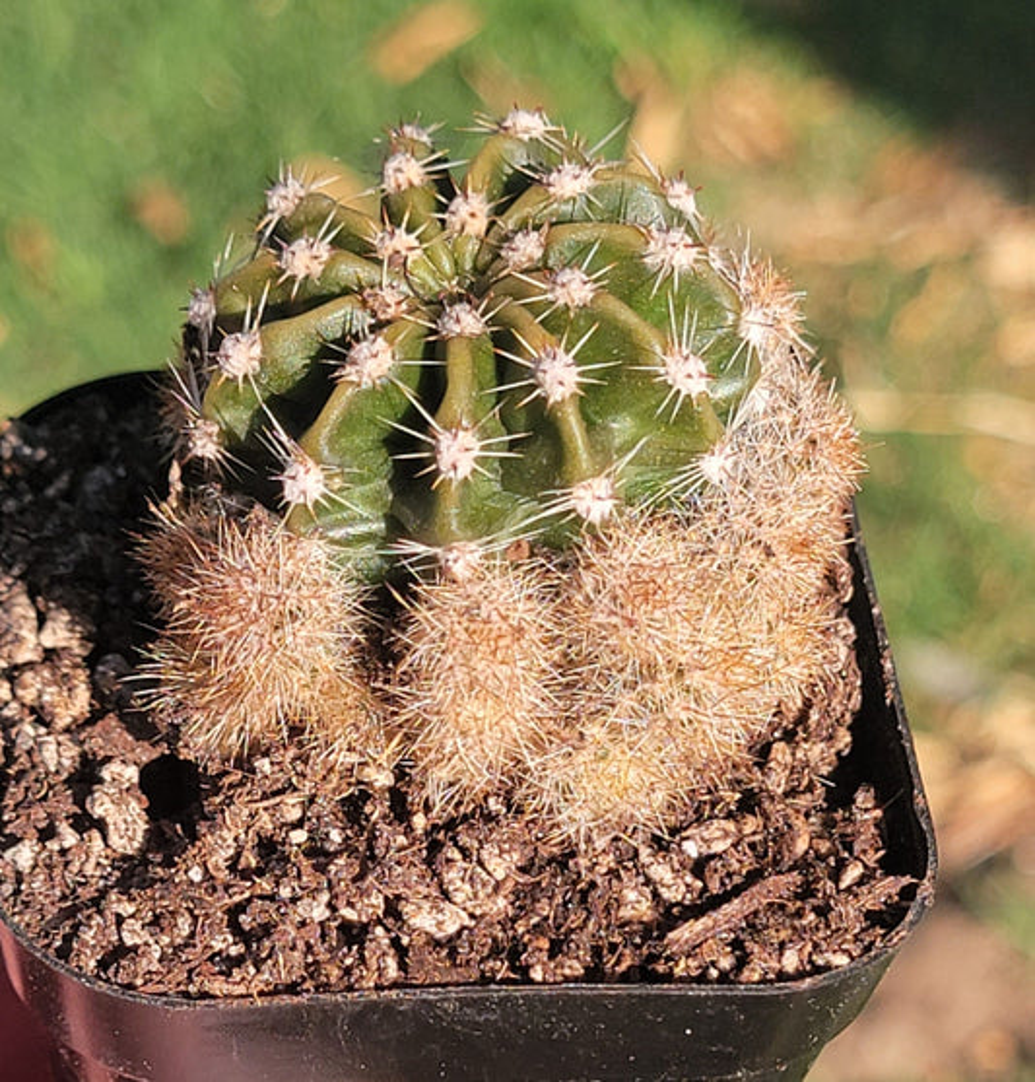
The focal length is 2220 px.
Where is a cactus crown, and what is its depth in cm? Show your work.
Position in the image: (517, 488)
Edges: (185, 342), (849, 663)
Apparent size = √((849 - 185)² + (663 - 342)²) = 738 px
Physical size ≈ 5.6 cm
Distance = focal length · physical size / apparent size = 2220 · 5.6 / 738 = 16.8 cm
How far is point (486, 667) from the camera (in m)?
0.16
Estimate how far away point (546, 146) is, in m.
0.18
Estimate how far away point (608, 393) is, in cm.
16.3
